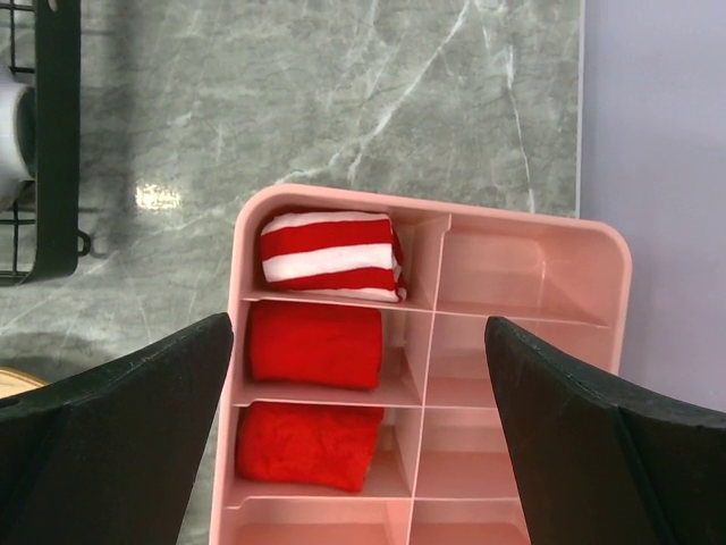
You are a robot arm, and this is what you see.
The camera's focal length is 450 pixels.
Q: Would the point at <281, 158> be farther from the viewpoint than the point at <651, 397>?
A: yes
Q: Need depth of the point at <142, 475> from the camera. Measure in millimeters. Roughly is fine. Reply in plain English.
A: 94 millimetres or so.
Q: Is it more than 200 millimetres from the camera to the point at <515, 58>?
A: yes
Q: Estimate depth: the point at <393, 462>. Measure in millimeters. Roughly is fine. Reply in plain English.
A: Its depth is about 310 millimetres.
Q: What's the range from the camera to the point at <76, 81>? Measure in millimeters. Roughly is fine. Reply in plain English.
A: It's roughly 273 millimetres from the lens.
